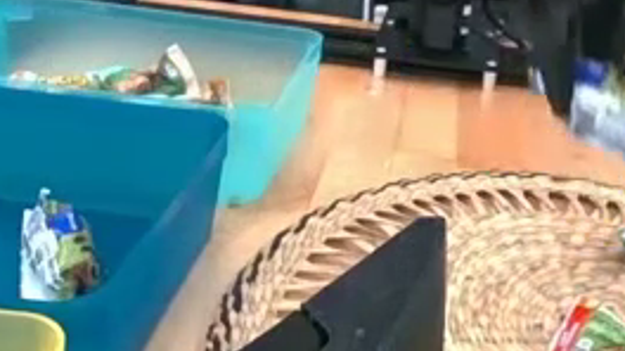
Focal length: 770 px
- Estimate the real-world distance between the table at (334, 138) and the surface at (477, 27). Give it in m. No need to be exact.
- 0.26m
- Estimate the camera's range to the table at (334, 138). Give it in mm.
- 601mm
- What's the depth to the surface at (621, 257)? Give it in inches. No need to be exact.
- 18in
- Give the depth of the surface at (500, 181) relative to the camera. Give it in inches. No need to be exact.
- 21in
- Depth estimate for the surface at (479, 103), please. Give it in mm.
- 692mm
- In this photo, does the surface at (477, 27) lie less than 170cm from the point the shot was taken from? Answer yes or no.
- Yes
